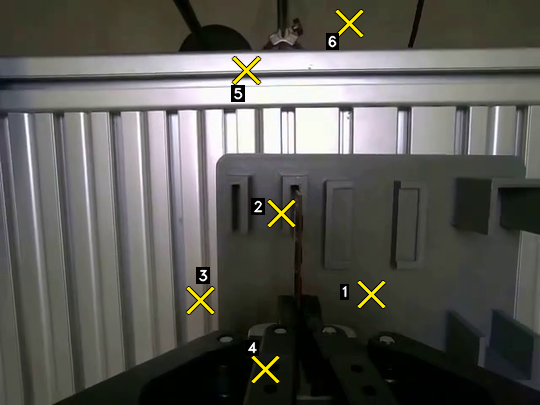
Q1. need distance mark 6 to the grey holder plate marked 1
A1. 103.5 cm

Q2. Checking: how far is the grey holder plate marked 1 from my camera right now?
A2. 22.9 cm

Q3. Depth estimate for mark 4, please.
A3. 9.0 cm

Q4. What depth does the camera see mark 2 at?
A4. 22.2 cm

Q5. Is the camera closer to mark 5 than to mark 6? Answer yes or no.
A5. yes

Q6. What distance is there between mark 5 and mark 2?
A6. 9.8 cm

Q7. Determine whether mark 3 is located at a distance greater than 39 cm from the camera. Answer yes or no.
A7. no

